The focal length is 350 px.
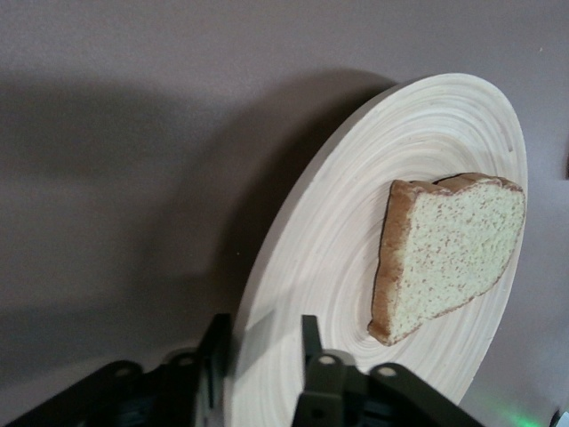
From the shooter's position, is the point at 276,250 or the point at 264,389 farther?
the point at 264,389

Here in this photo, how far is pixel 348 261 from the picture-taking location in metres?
0.214

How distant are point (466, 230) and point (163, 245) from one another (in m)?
0.209

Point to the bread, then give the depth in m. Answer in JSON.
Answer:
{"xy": [449, 253], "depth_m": 0.249}

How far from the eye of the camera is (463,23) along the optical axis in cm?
25.8

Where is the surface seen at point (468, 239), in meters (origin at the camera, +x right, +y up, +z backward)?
(0.135, -0.017, -0.255)

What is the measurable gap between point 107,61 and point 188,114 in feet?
0.117

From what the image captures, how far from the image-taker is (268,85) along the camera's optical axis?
0.559 ft

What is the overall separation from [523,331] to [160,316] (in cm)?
61.2

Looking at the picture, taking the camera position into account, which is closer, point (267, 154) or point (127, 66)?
point (127, 66)

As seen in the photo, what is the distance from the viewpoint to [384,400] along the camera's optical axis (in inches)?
4.08

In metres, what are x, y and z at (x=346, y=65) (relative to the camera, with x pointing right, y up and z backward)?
(0.034, 0.088, -0.198)

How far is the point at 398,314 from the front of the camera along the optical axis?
23.7 centimetres

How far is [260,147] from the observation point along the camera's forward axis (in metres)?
0.176

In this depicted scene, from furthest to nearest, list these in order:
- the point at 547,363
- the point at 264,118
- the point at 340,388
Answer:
the point at 547,363 > the point at 264,118 > the point at 340,388

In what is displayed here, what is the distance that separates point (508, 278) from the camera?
32.0 centimetres

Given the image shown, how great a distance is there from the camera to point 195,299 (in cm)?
17.4

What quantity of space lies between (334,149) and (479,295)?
0.227 metres
